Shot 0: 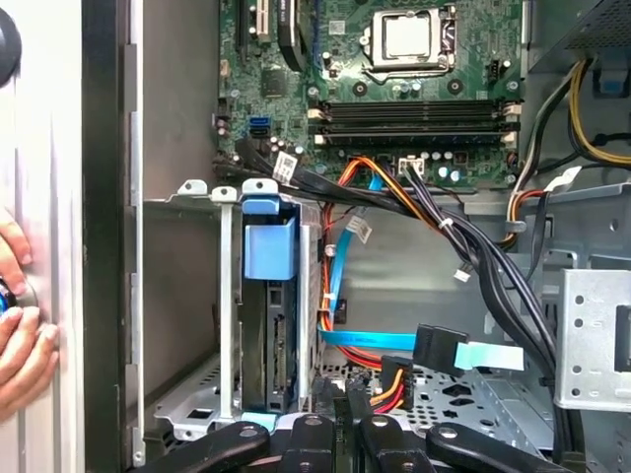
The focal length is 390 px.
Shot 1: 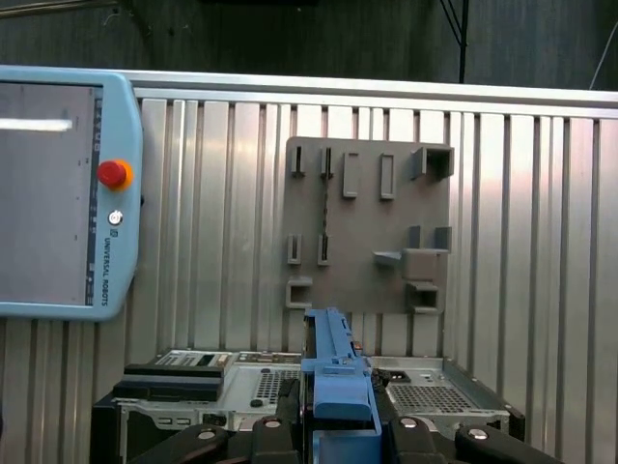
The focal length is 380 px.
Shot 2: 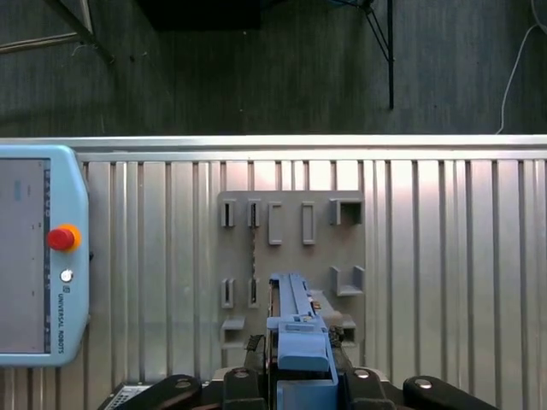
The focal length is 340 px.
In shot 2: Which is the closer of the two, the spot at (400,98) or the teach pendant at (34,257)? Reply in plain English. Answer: Should be the teach pendant at (34,257).
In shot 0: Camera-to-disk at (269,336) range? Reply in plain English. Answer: About 19.3 cm from the camera.
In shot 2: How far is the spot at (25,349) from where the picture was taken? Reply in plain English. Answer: Somewhere near 44.6 cm.
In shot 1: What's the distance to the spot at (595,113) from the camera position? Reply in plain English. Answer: 49.6 cm, roughly.
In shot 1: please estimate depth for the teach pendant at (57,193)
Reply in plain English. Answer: 44.6 cm, roughly.
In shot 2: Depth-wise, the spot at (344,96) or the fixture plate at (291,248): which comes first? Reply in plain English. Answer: I'd say the fixture plate at (291,248).
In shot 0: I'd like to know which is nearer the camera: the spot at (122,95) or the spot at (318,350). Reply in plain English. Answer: Pretty sure it's the spot at (122,95).
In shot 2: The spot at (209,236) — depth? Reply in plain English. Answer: Approximately 48.2 cm.
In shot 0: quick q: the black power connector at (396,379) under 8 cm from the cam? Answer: No
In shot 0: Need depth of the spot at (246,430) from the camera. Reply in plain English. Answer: It's roughly 10.7 cm from the lens.
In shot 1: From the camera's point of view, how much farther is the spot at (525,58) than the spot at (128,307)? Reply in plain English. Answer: Estimated 85.7 cm.
